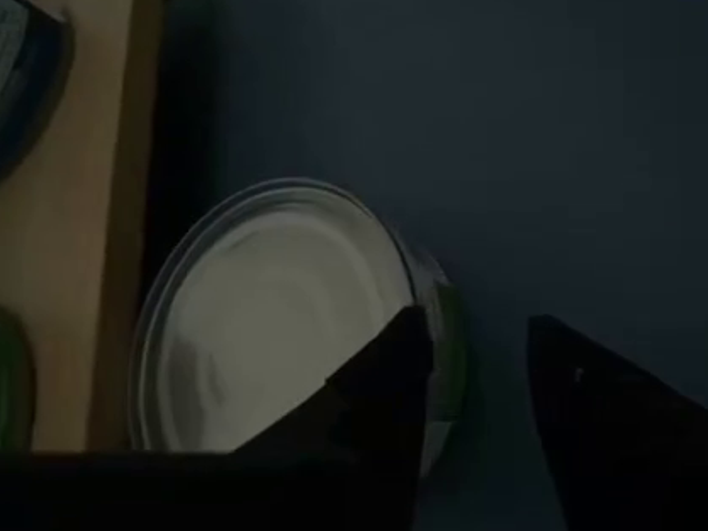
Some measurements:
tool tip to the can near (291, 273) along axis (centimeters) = 2
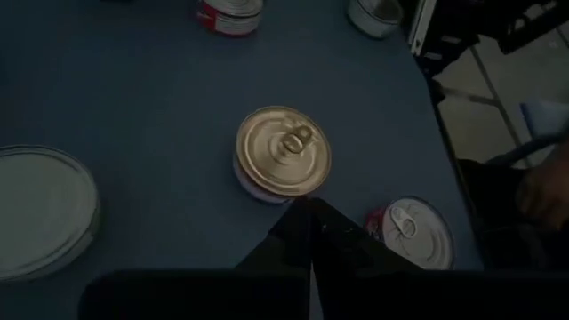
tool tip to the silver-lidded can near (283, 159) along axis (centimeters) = 13
